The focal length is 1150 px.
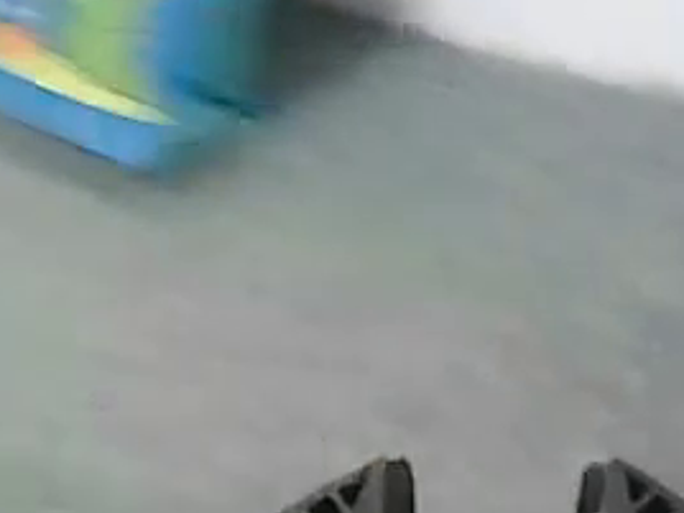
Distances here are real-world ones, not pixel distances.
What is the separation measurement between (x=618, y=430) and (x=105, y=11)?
33.5 cm

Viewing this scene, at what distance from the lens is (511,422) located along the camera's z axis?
15.50 inches

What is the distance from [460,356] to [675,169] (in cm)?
12.6

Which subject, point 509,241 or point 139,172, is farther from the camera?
point 139,172

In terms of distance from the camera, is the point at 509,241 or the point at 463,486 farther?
the point at 509,241

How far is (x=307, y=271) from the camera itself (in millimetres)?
477

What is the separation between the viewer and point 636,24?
52.8 cm

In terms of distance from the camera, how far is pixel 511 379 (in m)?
0.407

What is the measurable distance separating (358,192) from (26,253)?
0.490 ft

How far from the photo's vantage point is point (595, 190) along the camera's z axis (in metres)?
0.467

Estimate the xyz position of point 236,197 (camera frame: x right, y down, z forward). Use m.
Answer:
(-0.046, -0.026, 0.526)

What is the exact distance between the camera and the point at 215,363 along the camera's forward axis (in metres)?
0.452

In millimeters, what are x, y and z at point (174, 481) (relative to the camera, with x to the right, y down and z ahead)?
(-58, 79, 417)

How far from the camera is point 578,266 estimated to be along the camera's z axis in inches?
17.26

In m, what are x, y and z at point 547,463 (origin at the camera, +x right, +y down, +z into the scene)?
(0.068, 0.069, 0.377)

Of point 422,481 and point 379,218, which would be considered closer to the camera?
point 422,481

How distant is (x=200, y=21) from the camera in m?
0.561

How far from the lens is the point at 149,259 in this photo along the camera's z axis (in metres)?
0.509

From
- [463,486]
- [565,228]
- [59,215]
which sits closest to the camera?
[463,486]

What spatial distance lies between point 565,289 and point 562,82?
0.442 ft

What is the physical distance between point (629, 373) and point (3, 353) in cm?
25.3

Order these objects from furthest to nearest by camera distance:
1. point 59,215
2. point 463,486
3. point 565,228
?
point 59,215 → point 565,228 → point 463,486

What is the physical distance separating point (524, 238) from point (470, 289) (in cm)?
3.3
